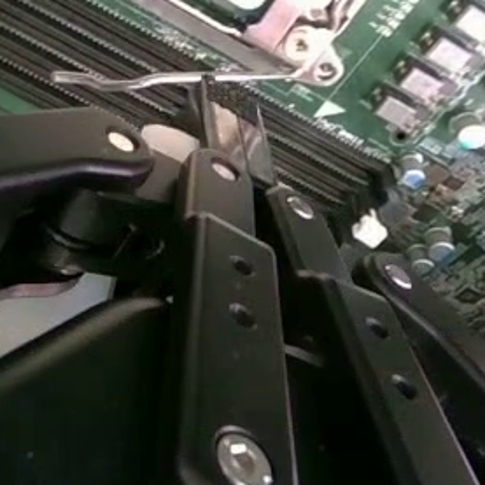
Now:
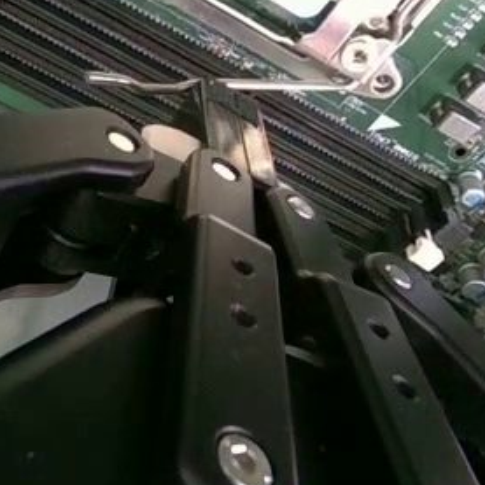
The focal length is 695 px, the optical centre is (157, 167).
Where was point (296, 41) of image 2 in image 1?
[243, 32]
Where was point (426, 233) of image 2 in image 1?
[371, 212]
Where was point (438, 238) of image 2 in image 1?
[381, 217]
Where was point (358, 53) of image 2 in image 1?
[300, 42]
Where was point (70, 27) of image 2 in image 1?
[36, 21]
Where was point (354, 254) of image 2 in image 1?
hidden
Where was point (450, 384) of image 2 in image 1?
on the gripper
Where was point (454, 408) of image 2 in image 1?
on the gripper
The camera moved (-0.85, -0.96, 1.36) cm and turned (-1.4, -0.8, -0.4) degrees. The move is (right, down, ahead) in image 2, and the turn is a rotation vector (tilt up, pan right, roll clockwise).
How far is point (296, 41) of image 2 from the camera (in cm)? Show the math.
In image 1: (243, 32)
Lens distortion: small
With the camera's turn undone = (243, 32) rotated by (1.4, 0.8, 0.4) degrees = (254, 15)
Disparity in x = 254 - 296 = -42 px
Pixels from centre = 254 - 157 = 97 px
Depth = (focal length * move right - pixels from centre * move ahead) / disparity = (695 * (-0.85) - 97 * 1.36) / (-42) = (-590.75 - 131.92) / (-42) = -722.67 / (-42) = 17.2 cm
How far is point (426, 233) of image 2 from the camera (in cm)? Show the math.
In image 1: (371, 212)
Lens distortion: small
With the camera's turn undone = (371, 212) rotated by (1.4, 0.8, 0.4) degrees = (381, 197)
Disparity in x = 381 - 426 = -45 px
Pixels from centre = 381 - 157 = 224 px
Depth = (focal length * move right - pixels from centre * move ahead) / disparity = (695 * (-0.85) - 224 * 1.36) / (-45) = (-590.75 - 304.64) / (-45) = -895.39 / (-45) = 19.9 cm
